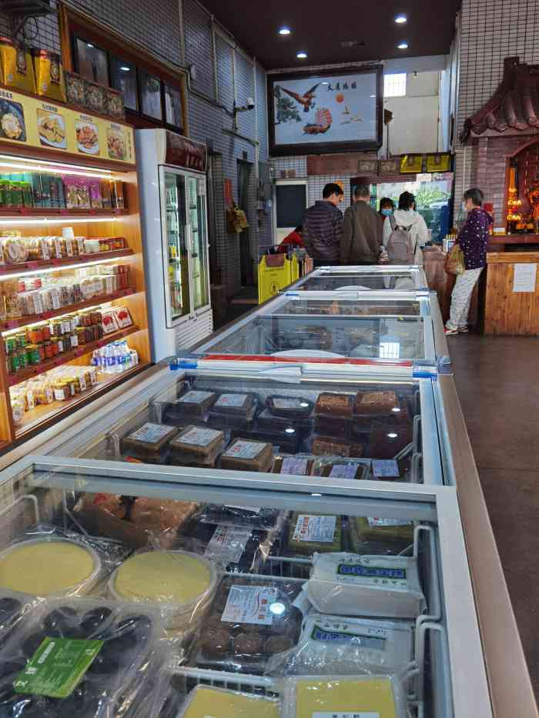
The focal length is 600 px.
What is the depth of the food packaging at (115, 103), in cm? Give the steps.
Opposite edges: (113, 89), (116, 119)
Actual size ≈ 22.9 cm
Size in pixels = √((116 − 113)² + (119 − 89)²) = 30 px
Distance from the camera = focal length × actual size / size in pixels = 600 × 22.9 / 30 = 458.0 cm
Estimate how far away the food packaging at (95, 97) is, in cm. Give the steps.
Opposite edges: (84, 80), (104, 114)
Actual size ≈ 27.8 cm
Size in pixels = √((104 − 84)² + (114 − 80)²) = 39 px
Distance from the camera = focal length × actual size / size in pixels = 600 × 27.8 / 39 = 427.7 cm
